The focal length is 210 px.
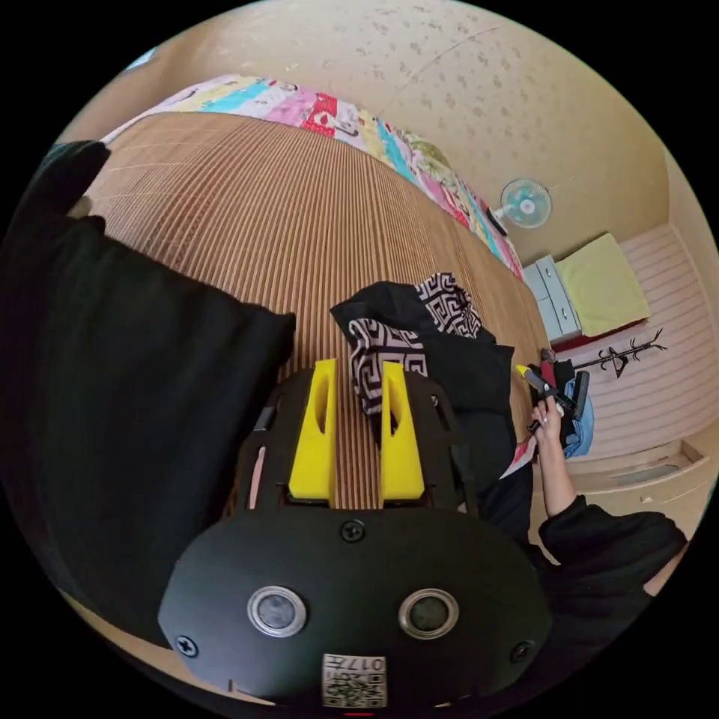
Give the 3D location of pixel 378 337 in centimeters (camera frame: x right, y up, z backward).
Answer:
(2.4, 4.0, -28.7)

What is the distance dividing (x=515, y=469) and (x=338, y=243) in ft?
2.870

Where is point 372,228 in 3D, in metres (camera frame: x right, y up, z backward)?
(0.025, 0.296, -0.396)

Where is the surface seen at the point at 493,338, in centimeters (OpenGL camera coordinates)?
(40.0, 8.6, -56.3)

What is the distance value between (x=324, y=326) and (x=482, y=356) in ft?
1.258

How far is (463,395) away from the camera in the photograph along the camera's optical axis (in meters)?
0.387

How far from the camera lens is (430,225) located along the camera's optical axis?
573mm

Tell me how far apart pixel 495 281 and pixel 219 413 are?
103.7 cm

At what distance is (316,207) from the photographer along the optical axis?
326 millimetres

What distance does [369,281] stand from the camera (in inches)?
13.78

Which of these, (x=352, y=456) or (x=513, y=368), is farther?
(x=513, y=368)

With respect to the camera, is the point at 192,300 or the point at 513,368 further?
the point at 513,368

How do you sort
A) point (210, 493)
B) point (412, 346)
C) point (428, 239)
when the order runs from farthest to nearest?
1. point (428, 239)
2. point (412, 346)
3. point (210, 493)

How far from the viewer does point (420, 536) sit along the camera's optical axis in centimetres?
4.4

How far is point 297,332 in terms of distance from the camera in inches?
10.26

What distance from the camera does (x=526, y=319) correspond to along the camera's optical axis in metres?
0.941

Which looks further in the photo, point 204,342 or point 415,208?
point 415,208

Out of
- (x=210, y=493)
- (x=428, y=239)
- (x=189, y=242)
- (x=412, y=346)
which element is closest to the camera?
(x=210, y=493)

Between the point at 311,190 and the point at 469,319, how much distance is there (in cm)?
48.1

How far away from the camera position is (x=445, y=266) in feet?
1.783

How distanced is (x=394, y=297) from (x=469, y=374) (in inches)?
8.91

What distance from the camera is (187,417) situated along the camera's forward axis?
10.6 centimetres

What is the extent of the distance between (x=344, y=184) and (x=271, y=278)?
34.6 centimetres
